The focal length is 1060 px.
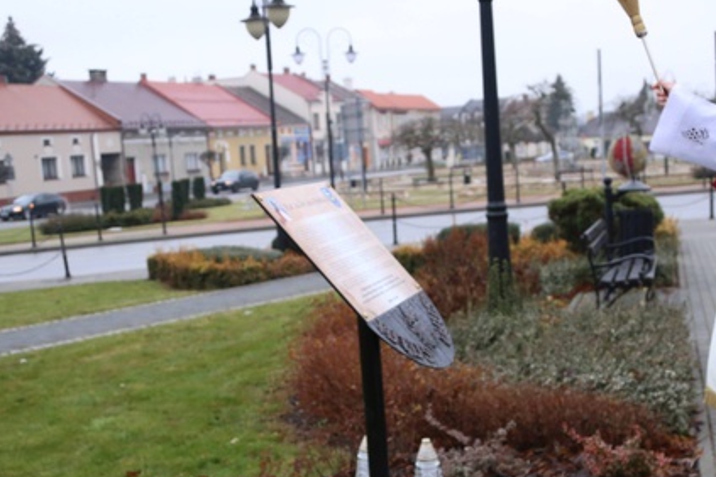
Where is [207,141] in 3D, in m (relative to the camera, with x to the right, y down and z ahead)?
(-9.70, -6.26, 70.09)

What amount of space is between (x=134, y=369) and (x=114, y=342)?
2.02 meters

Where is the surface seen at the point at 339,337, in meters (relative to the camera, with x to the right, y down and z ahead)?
(-0.16, 0.85, 9.01)

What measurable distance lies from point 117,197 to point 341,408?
3894cm

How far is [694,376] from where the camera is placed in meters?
7.65

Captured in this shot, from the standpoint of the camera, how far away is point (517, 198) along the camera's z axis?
38.3 meters

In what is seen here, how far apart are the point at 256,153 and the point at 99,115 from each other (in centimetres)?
1539

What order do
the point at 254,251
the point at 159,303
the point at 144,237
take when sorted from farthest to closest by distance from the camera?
the point at 144,237, the point at 254,251, the point at 159,303

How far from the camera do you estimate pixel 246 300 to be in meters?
16.8

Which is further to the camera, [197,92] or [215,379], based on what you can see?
[197,92]

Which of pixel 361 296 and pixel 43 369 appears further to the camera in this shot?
pixel 43 369

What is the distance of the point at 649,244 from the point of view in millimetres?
12382

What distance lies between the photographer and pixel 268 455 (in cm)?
700

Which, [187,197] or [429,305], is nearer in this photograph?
[429,305]

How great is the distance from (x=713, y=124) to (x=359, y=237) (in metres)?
1.69

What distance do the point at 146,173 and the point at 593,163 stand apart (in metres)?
30.8

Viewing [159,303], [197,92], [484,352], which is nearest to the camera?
[484,352]

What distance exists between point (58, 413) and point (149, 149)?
192ft

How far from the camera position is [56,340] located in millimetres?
13324

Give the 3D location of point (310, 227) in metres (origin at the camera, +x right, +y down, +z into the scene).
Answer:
(-0.19, -0.04, 4.22)

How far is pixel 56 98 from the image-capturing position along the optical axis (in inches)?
2460

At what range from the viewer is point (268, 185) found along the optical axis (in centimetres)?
7015

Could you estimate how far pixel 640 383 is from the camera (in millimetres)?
6872
